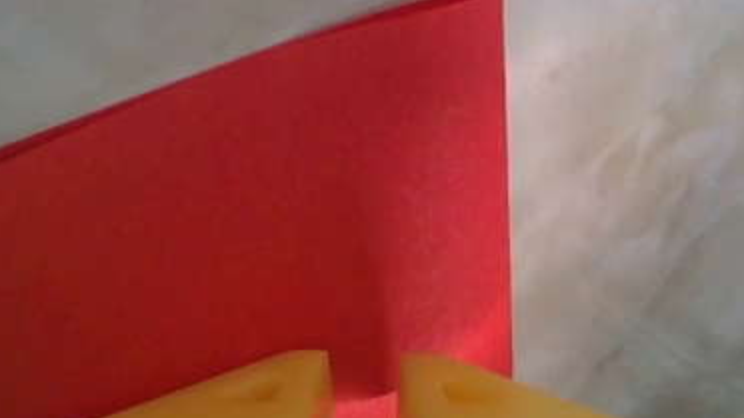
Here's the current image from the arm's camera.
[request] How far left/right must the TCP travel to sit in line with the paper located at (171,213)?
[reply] left: 0.018 m
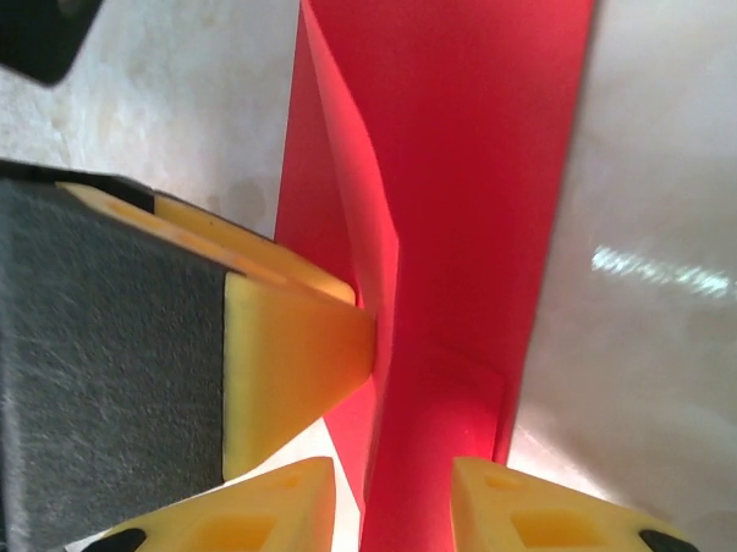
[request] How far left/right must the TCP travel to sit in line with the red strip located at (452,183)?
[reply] right: 0.014 m
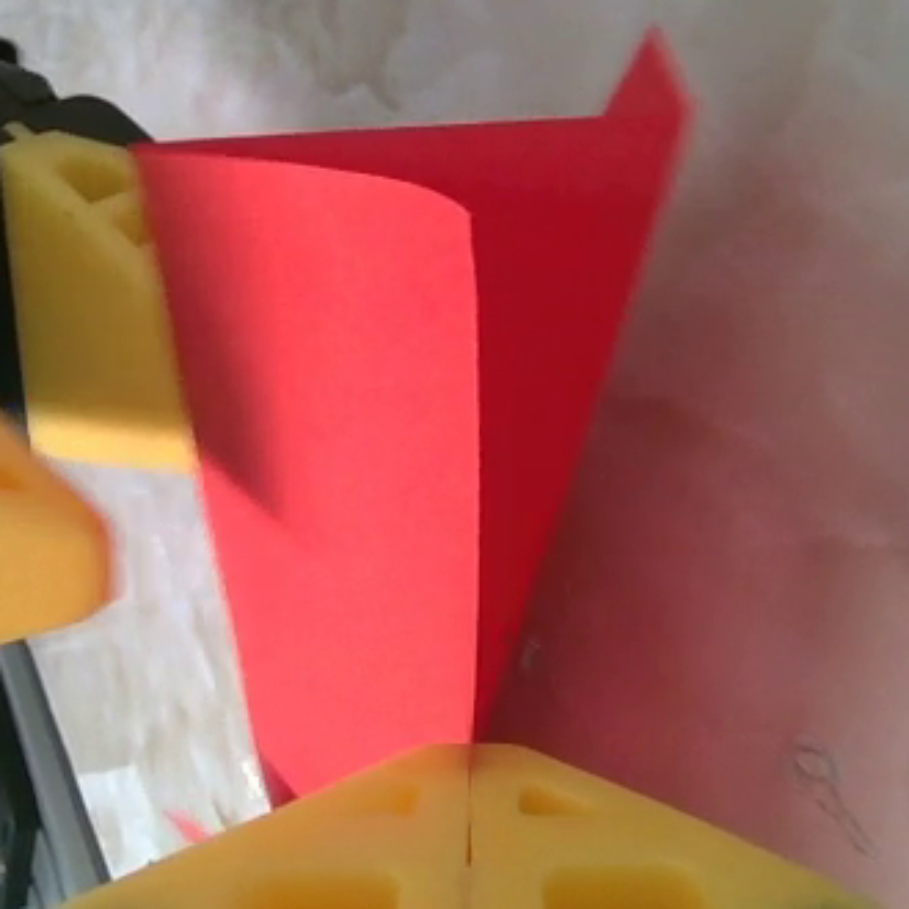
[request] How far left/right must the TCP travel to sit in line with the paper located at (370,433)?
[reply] left: 0.010 m
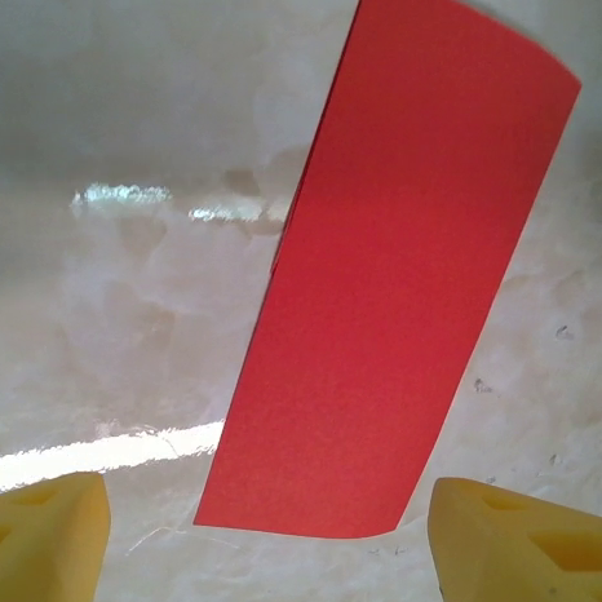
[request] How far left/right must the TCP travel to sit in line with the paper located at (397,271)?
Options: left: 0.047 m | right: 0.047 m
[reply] right: 0.047 m
